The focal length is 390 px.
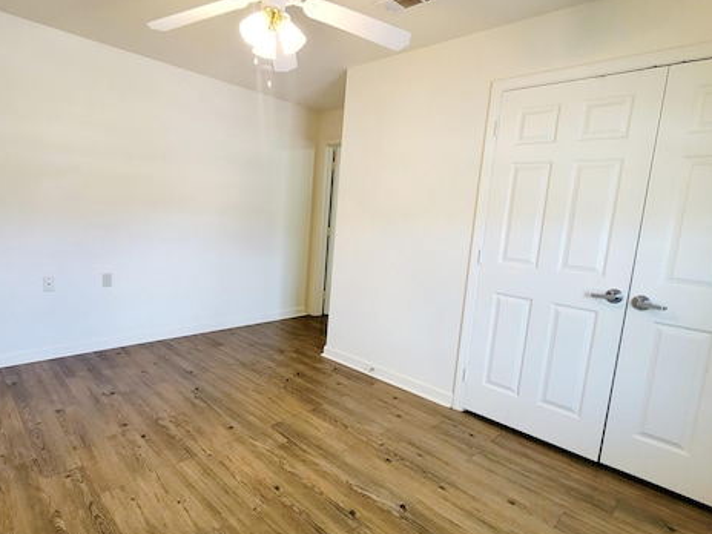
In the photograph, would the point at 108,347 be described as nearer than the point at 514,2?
No

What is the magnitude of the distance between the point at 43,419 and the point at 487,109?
130 inches

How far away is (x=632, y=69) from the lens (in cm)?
216

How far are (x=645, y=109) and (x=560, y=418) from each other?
1710mm

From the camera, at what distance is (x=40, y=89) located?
8.62ft

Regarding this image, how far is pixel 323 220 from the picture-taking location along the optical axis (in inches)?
187

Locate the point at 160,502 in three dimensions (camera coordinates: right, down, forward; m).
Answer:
(-0.86, 1.03, 1.62)

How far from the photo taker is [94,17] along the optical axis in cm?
248

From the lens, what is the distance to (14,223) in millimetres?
2596

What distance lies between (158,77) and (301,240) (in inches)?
89.1

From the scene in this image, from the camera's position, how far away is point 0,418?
205cm

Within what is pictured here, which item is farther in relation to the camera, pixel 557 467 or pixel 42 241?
pixel 42 241

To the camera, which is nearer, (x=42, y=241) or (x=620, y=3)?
(x=620, y=3)

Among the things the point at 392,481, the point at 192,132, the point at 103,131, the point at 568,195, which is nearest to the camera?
the point at 392,481

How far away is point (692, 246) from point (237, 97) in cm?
368

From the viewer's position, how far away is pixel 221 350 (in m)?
3.44

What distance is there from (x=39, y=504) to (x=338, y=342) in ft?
7.70

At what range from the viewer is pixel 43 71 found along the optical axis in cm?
263

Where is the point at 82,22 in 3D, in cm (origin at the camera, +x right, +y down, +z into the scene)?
(-192, -171, 254)

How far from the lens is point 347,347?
3.46m

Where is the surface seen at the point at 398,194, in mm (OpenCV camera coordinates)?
(299, -555, 3050)

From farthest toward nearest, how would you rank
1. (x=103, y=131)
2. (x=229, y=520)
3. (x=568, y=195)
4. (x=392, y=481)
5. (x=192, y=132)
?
(x=192, y=132) > (x=103, y=131) > (x=568, y=195) > (x=392, y=481) > (x=229, y=520)

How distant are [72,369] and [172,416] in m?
1.14
